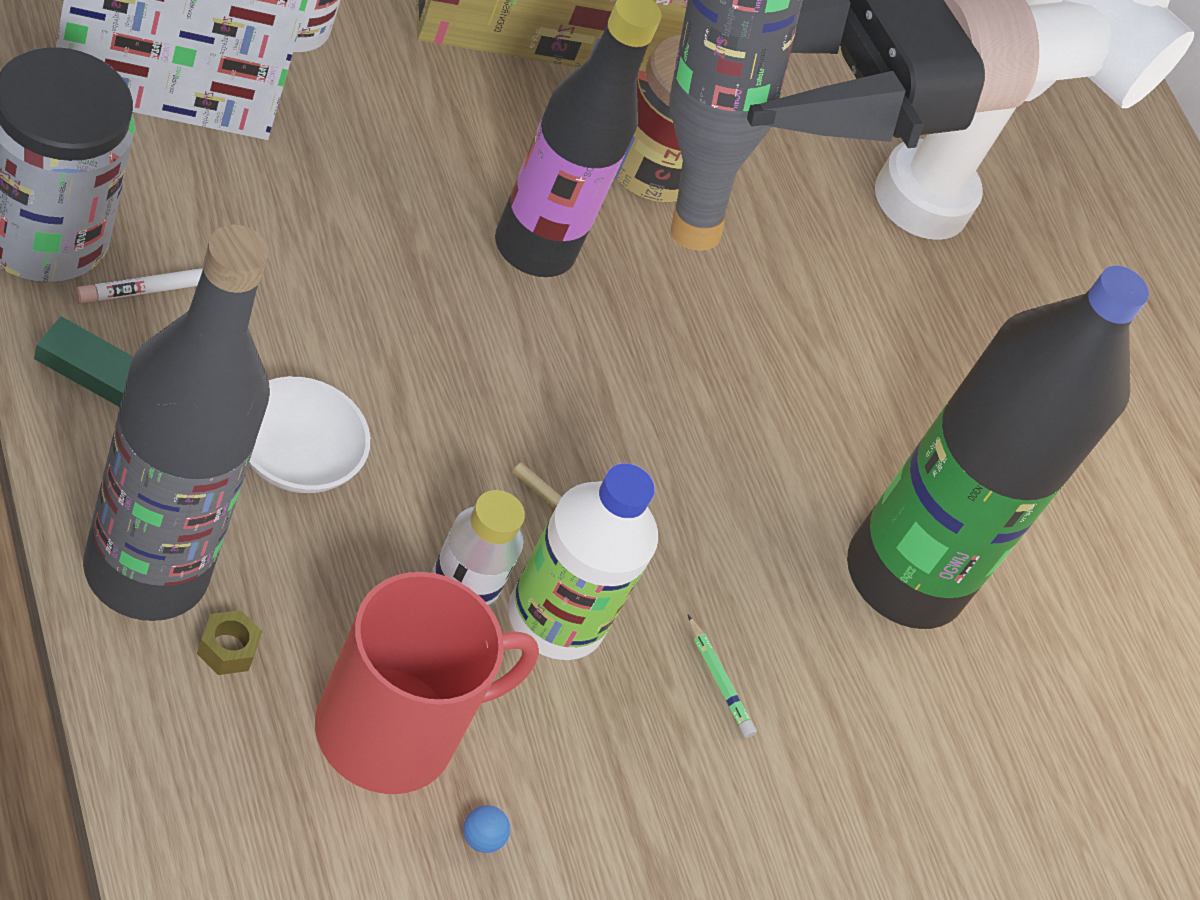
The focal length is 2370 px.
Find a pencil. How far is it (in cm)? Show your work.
Pixel: (722, 681)
Endpoints: (689, 615), (751, 736)
Size in pixels = sqrt((751 - 689)^2 + (736 - 615)^2) = 136 px
True size ≈ 9.0 cm
Distance = focal length * true size / size in pixels = 2370 * 9.0 / 136 = 156.8 cm
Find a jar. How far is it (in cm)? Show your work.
Pixel: (60, 161)
Endpoints: (67, 48), (67, 279)
Size in pixels = 279 - 48 = 231 px
True size ≈ 14.8 cm
Distance = focal length * true size / size in pixels = 2370 * 14.8 / 231 = 151.8 cm
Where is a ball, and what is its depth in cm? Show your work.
Pixel: (486, 829)
Endpoints: (463, 829), (510, 829)
Size in pixels = 510 - 463 = 47 px
True size ≈ 2.7 cm
Distance = focal length * true size / size in pixels = 2370 * 2.7 / 47 = 136.1 cm
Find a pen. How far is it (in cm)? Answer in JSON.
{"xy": [137, 286], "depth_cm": 151.9}
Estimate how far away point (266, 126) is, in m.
1.627
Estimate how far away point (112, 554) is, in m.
1.352
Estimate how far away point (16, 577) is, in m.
2.360
